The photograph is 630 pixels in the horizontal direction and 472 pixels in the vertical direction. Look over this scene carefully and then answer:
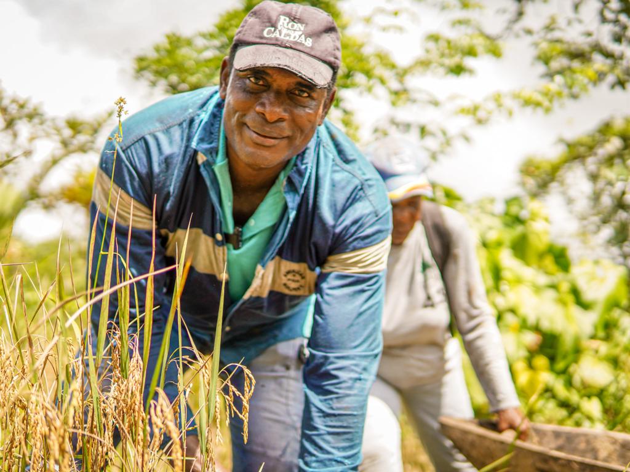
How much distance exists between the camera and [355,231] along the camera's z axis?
2.18 m

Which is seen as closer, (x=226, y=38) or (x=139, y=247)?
(x=139, y=247)

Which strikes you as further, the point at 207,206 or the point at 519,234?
the point at 519,234

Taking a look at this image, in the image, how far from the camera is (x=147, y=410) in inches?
51.3

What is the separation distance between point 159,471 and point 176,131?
1.05 m

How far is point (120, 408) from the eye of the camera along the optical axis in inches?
54.9

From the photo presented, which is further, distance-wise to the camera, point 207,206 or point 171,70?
point 171,70

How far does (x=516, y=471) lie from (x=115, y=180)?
5.97ft

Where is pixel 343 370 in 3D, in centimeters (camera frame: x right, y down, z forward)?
(9, 42, 217)

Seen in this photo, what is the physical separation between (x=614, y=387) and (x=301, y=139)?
147 inches

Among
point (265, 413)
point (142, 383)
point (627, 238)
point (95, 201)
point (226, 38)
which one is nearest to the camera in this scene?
point (142, 383)

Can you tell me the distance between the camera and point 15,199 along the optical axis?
2.10 metres

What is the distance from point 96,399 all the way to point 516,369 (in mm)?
3957

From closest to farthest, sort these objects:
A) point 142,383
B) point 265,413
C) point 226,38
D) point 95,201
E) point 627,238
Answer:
point 142,383
point 95,201
point 265,413
point 226,38
point 627,238

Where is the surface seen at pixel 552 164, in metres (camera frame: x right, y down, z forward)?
(2.65, -0.80, 7.70)

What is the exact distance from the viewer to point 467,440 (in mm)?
2877

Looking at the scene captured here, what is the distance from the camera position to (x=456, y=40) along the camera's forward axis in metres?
5.54

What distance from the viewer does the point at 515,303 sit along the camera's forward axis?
4.95 meters

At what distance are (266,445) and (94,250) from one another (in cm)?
108

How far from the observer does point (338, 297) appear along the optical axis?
7.13ft

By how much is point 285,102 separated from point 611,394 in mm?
3667

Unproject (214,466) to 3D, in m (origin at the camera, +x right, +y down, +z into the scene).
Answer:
(-0.21, 0.49, 1.47)

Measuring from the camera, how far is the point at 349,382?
2.16 m
